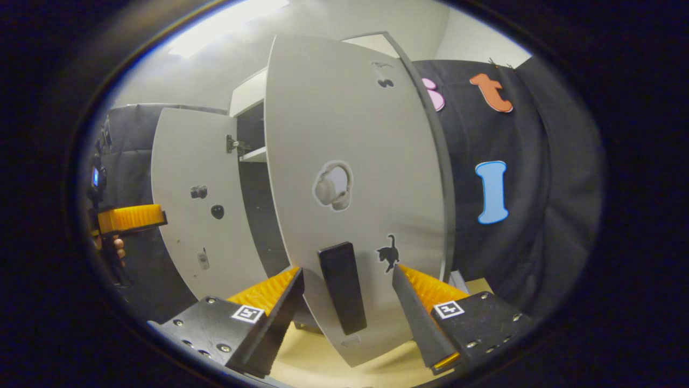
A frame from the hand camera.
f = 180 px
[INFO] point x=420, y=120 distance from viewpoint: 8.6 inches
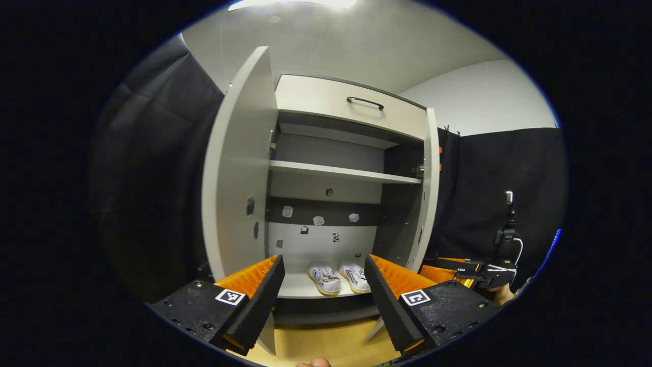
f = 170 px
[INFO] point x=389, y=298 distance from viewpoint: 2.7 inches
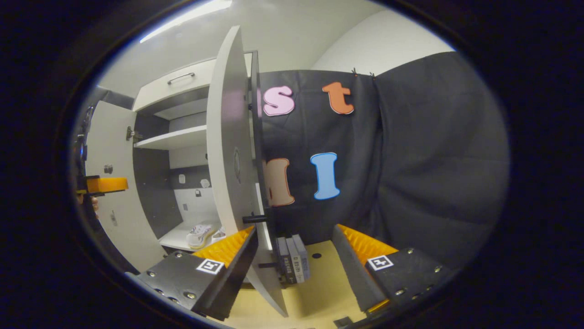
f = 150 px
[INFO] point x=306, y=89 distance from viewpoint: 30.9 inches
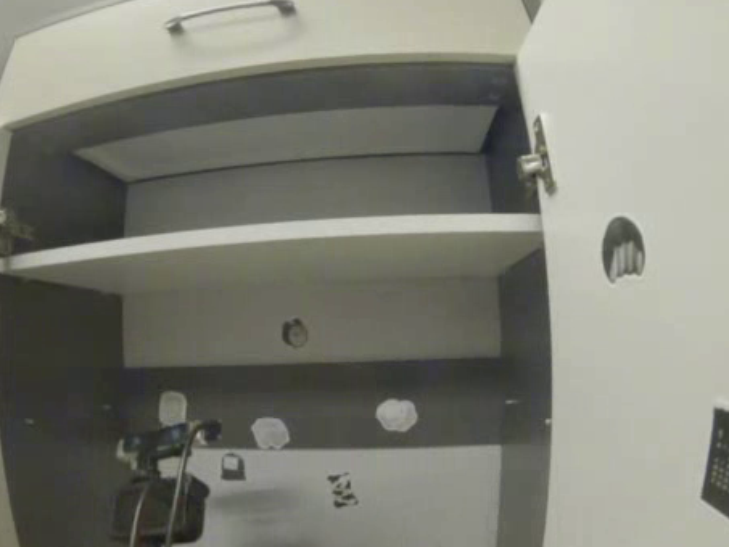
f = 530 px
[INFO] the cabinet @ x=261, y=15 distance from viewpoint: 16.3 inches
